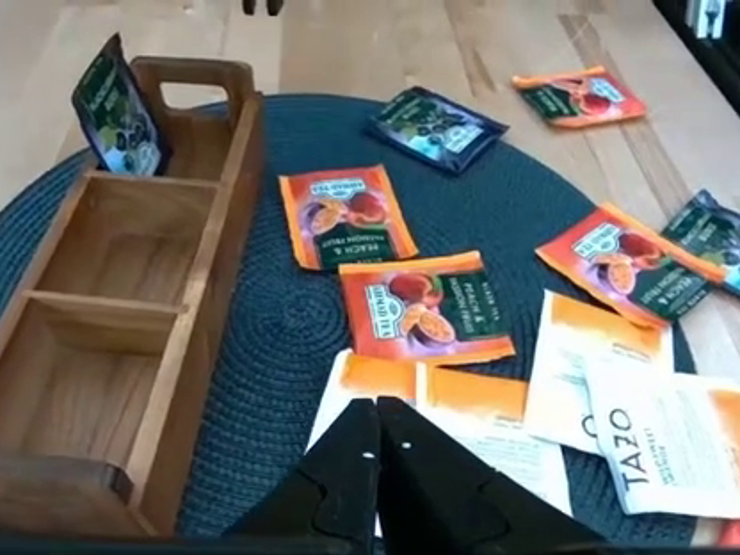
Operator: If the dark tea sachet located at x=121, y=130 drifted to the left in the image and the orange tea sachet located at x=344, y=210 didn't move, would the two get closer horizontally?
Robot: No.
Operator: Numbering the items starting from the image's right edge, which gets number 1, the orange tea sachet located at x=344, y=210 or the dark tea sachet located at x=121, y=130?
Robot: The orange tea sachet.
